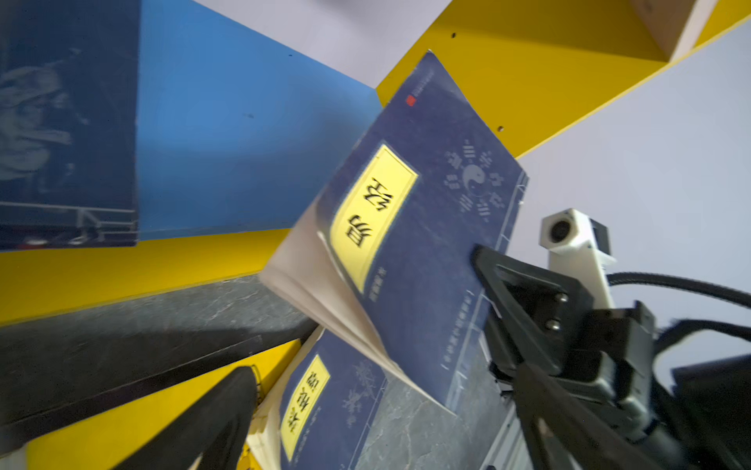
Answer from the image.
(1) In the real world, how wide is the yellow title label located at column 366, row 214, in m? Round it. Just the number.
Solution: 0.03
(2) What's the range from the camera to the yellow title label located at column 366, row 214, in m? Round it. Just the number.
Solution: 0.14
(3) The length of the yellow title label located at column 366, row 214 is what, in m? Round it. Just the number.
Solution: 0.07
